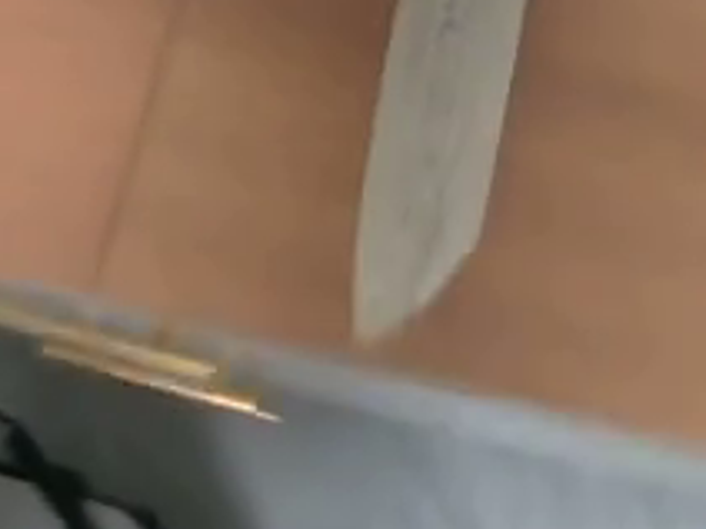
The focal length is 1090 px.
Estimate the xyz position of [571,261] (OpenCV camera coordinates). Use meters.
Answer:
(0.072, -0.002, 0.371)

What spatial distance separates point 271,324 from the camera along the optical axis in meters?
0.365

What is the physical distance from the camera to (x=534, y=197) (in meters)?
0.375

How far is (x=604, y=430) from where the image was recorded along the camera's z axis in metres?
0.365

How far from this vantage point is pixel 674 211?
37.5 cm

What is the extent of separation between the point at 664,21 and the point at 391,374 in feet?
0.518

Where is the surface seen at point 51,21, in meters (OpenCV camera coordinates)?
(-0.111, -0.089, 0.384)

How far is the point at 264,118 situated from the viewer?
37.8 centimetres

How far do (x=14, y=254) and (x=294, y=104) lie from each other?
11.0 centimetres

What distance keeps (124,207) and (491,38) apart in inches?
5.47

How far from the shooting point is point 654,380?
0.366 meters

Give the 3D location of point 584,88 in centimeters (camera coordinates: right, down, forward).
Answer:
(8.0, -6.2, 38.2)

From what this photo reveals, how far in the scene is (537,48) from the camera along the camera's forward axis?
0.385 m

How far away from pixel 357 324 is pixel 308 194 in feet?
0.158

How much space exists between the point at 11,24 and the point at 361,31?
0.421ft

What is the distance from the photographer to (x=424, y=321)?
14.43 inches

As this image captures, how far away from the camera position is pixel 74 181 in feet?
1.223

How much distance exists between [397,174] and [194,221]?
0.071m
